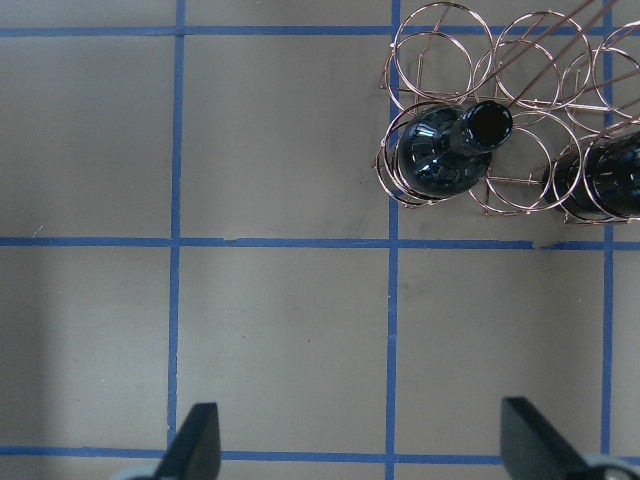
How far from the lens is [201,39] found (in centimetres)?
52.1

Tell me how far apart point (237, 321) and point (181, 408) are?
0.380 feet

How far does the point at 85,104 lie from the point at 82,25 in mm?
90

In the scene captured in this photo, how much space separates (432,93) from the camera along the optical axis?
0.515 meters

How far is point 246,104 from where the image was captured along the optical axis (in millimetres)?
520

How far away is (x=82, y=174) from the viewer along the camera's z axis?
0.522 metres

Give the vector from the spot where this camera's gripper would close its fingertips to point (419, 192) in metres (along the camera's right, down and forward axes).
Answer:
(0.067, -0.096, 0.217)

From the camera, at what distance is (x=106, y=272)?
20.52 inches

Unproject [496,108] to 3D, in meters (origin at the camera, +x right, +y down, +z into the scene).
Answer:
(0.098, -0.074, 0.261)

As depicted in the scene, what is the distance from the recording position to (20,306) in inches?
20.57

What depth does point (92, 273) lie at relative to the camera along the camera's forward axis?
0.521 metres

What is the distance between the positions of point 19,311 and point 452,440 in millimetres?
505

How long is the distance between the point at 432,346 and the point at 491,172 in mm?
203

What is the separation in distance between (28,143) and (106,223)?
0.127m

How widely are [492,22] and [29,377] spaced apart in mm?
655

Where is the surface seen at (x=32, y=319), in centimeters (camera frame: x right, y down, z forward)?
(-32.6, 9.0, 52.2)

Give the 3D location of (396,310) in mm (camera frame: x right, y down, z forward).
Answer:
(82, 78, 516)

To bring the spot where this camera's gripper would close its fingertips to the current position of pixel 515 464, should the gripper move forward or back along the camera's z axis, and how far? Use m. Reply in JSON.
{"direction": "back", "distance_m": 0.026}

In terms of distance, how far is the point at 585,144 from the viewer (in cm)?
40.8

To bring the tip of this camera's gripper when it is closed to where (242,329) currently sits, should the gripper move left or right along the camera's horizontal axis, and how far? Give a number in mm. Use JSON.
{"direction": "left", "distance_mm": 100}

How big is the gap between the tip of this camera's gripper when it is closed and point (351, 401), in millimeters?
376

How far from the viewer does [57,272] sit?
522 millimetres
